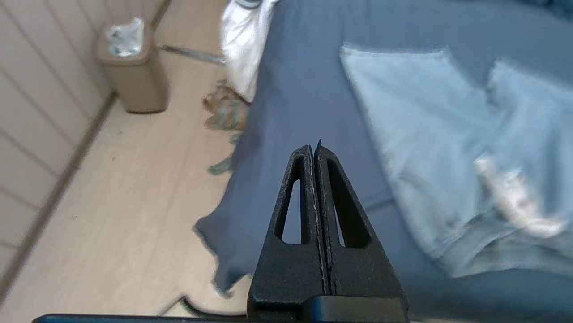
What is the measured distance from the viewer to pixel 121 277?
39.32 inches

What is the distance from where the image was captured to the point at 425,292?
50.6 centimetres

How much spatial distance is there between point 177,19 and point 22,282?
1416 millimetres

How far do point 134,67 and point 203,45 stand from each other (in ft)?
1.811

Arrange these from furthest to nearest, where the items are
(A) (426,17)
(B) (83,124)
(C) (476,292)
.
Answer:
1. (B) (83,124)
2. (A) (426,17)
3. (C) (476,292)

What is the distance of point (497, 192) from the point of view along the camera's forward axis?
53.1 centimetres

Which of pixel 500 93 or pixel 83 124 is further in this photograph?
pixel 83 124

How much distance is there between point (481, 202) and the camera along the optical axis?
523 millimetres

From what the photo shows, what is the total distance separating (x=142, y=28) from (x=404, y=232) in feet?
3.834

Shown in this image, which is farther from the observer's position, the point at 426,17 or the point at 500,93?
the point at 426,17

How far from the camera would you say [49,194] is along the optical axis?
1.048 m

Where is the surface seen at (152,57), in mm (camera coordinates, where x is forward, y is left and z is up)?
(1134, 533, 424)

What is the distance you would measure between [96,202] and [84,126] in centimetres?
31.0

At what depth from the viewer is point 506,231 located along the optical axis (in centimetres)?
50.1

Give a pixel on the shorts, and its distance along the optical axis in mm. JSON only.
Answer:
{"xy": [429, 147], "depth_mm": 567}

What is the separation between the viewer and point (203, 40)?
5.184 feet

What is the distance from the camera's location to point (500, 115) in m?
0.616

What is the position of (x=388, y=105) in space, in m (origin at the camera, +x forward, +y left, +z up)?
(0.601, -0.206, 0.125)
